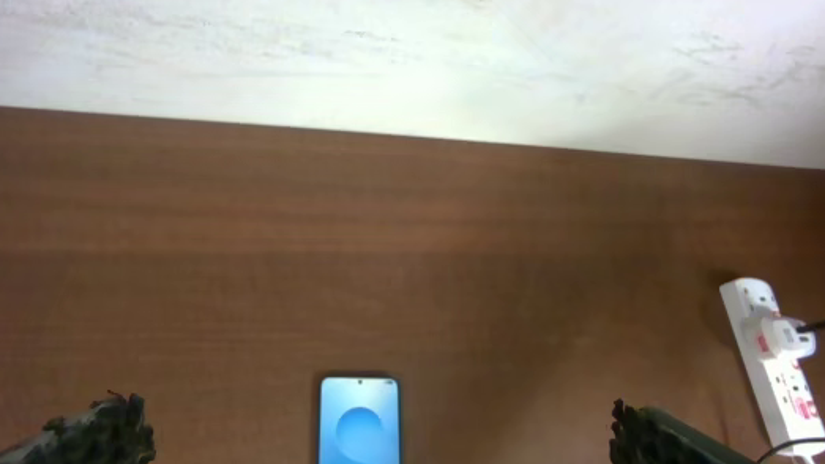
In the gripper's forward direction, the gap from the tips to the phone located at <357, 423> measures 275 millimetres.
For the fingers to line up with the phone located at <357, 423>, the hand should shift 31 millimetres left.
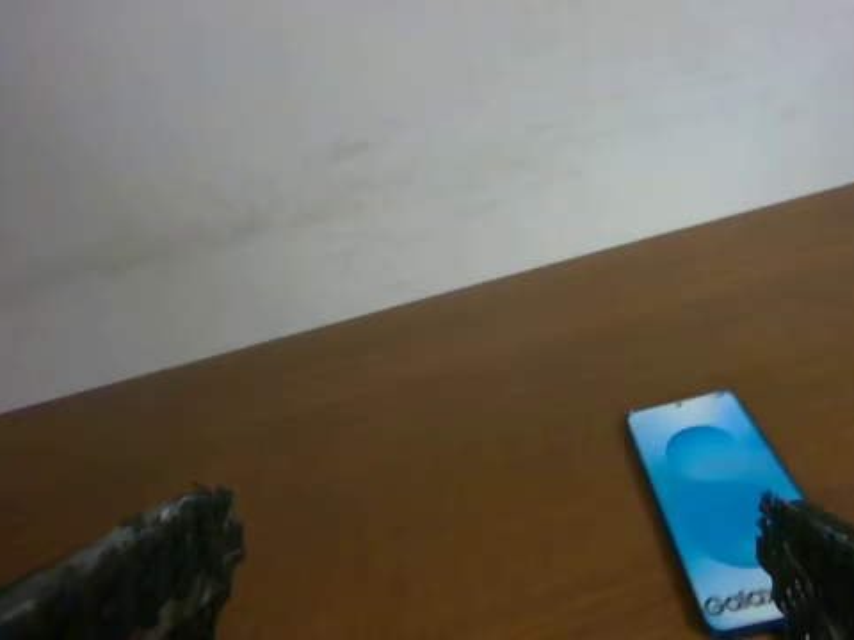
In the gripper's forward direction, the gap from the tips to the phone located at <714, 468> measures 199 millimetres.
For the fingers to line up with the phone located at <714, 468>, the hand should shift 121 millimetres right.
